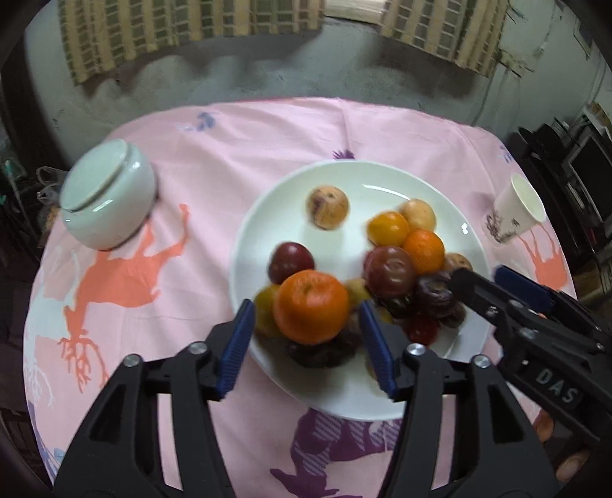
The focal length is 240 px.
Depth estimate for pixel [374, 384], please.
A) 0.102 metres
B) 0.065 metres
C) 0.162 metres
D) 0.041 metres
=> C
Camera distance of pixel [411, 69]?
A) 0.627 metres
B) 1.536 metres
C) 0.982 metres
=> A
Could you estimate how far pixel [305, 184] is from the camera?
A) 0.158 metres
B) 0.238 metres
C) 0.104 metres
D) 0.360 metres
=> B
How much farther into the scene does pixel [480, 122] lie than pixel [422, 140]?
A) 0.205 metres
B) 0.043 metres
C) 0.094 metres
D) 0.444 metres
=> D
Need depth of pixel [247, 391] from the camera.
A) 0.083 metres
B) 0.161 metres
=> B
what's the real distance pixel [411, 69] to pixel [247, 391]
A) 2.961 metres
B) 0.578 metres
C) 1.717 metres
D) 0.996 metres
=> D
How far is pixel [317, 68] from me, looking through this camera?
A) 6.028 metres
B) 2.863 metres
C) 1.360 metres
D) 0.646 metres
=> D
